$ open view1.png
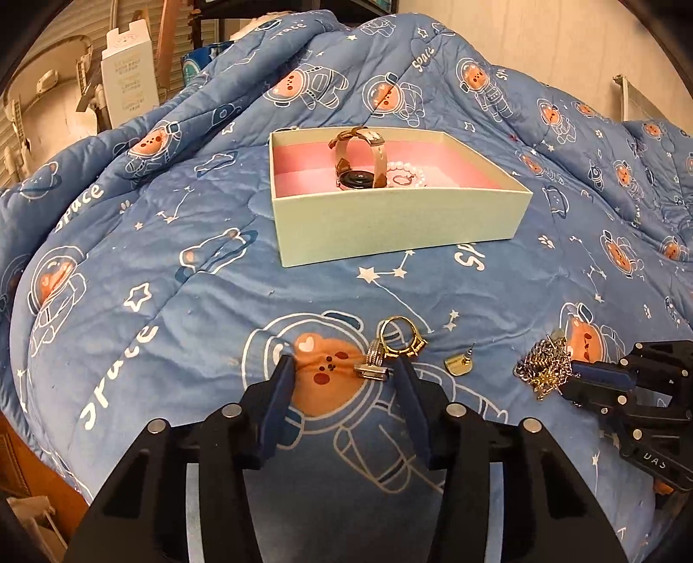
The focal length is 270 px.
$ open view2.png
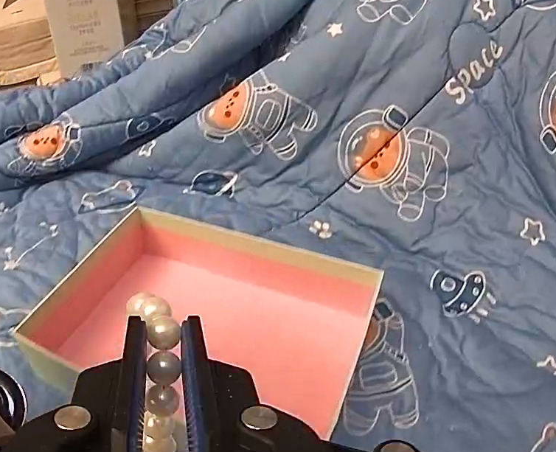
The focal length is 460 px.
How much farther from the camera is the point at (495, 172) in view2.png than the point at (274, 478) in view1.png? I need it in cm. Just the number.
29.3
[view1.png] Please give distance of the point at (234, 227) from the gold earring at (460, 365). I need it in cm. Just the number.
18.0
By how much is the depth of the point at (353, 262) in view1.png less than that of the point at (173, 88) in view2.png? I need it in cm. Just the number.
26.0
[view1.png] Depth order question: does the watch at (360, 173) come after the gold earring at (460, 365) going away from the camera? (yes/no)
Yes.
